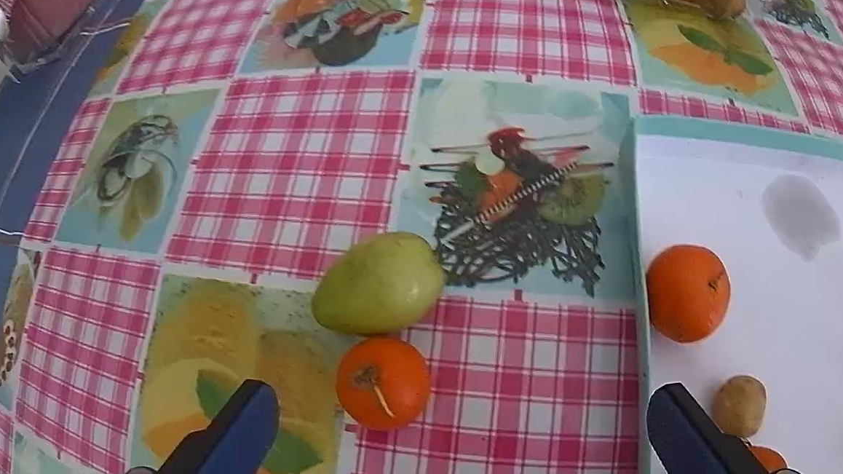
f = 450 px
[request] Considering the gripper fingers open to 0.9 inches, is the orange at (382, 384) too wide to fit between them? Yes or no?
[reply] yes
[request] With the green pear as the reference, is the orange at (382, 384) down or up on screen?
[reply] down
